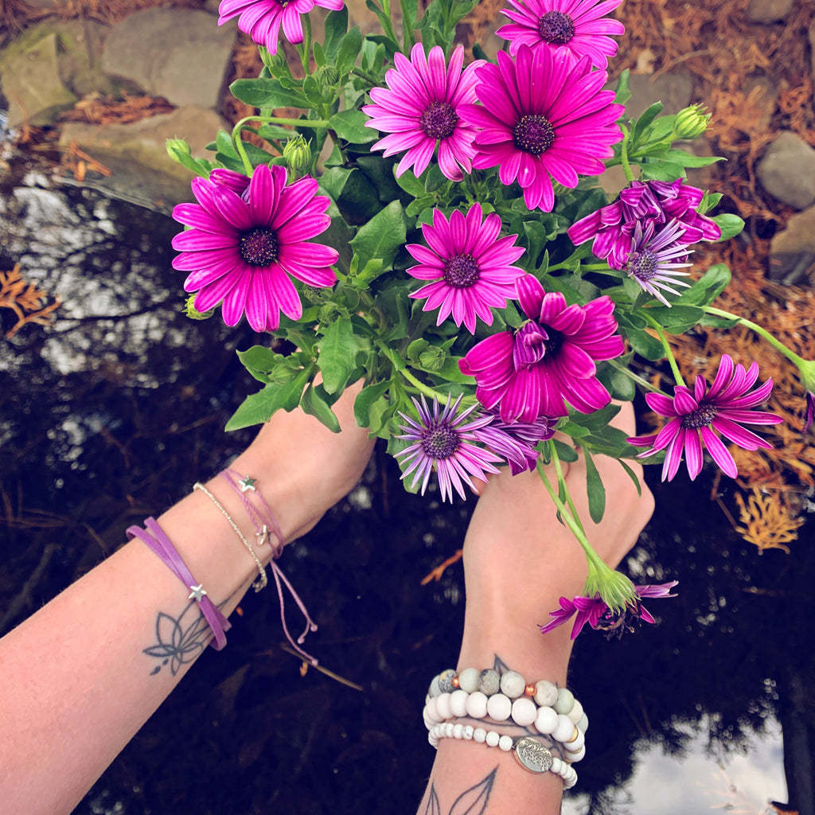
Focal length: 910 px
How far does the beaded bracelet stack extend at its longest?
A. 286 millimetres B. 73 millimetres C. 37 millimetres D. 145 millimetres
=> B
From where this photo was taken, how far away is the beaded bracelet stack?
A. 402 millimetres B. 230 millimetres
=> A
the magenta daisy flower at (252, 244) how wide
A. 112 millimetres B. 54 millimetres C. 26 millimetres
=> B
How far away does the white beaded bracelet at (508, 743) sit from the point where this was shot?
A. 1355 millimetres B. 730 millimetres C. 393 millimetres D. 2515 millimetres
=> C
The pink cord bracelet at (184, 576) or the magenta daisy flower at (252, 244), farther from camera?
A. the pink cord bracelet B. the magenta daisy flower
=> A
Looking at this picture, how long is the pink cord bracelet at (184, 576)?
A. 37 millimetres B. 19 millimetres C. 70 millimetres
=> C
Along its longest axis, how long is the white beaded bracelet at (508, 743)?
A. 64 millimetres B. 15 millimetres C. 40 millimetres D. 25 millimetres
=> A
